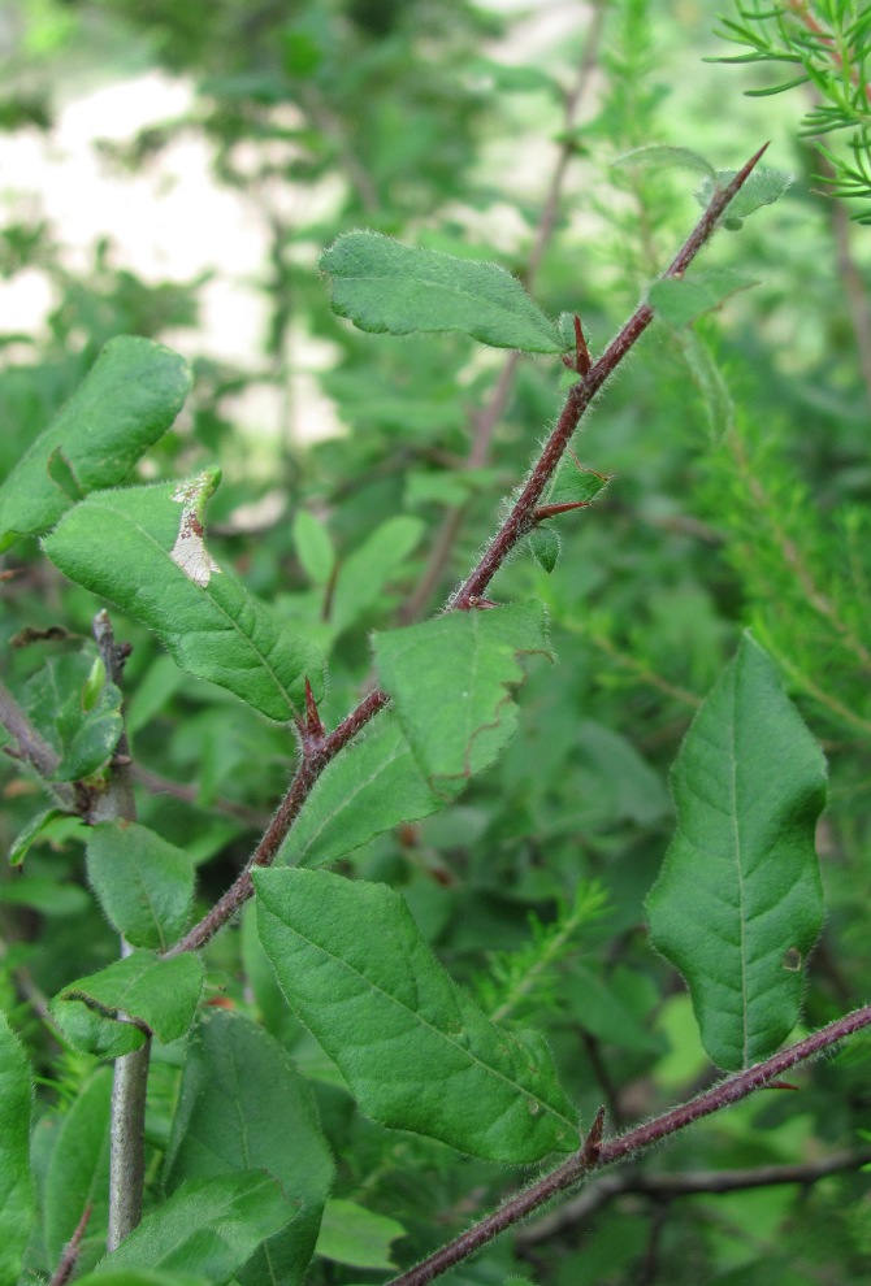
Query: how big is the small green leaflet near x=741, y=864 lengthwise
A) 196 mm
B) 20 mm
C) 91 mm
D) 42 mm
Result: D
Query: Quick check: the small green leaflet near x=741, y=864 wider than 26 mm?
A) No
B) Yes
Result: A
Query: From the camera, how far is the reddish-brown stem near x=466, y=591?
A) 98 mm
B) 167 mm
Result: B
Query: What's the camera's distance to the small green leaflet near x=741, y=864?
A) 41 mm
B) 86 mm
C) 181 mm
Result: C
